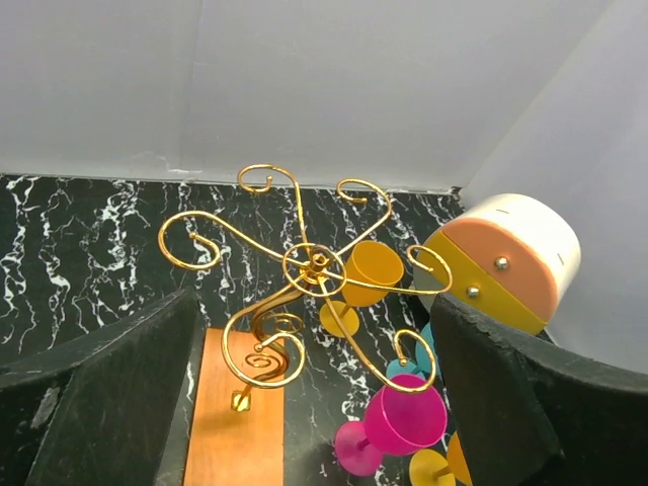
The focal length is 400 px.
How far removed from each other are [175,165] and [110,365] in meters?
0.778

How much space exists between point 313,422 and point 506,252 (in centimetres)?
38.7

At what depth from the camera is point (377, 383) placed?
643 mm

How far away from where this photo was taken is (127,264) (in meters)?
0.638

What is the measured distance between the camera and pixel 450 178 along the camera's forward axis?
1.110 meters

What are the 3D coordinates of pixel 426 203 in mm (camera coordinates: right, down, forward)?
(289, -112, 1041)

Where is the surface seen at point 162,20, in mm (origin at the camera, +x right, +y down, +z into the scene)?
(-236, -345, 601)

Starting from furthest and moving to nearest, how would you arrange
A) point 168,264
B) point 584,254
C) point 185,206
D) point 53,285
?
point 584,254
point 185,206
point 168,264
point 53,285

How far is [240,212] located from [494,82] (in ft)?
2.080

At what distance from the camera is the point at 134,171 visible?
2.517 feet

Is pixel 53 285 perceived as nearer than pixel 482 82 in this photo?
Yes

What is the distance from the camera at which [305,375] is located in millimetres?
613

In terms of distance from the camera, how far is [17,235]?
60.8cm

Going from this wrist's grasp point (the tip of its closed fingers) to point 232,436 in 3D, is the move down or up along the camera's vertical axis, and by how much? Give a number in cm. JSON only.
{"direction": "down", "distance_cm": 22.5}

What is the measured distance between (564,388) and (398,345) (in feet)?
2.001

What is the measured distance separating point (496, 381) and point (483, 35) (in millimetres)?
874

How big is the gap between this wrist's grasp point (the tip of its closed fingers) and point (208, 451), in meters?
0.427

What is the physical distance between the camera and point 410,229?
94.3 centimetres

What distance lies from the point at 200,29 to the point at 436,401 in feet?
2.114

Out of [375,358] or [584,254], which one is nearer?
[375,358]

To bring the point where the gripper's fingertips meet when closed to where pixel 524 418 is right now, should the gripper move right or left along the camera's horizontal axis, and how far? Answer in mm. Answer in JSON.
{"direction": "right", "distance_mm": 44}

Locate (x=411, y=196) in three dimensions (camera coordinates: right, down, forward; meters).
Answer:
(0.248, -0.128, 1.036)

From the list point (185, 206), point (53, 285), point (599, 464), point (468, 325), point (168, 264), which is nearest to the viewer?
point (599, 464)

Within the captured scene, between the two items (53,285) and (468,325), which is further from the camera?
(53,285)

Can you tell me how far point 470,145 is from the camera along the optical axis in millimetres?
1026

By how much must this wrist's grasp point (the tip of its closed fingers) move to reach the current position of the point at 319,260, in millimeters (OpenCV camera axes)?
(4, -7, 181)

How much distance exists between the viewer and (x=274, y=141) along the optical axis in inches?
32.75
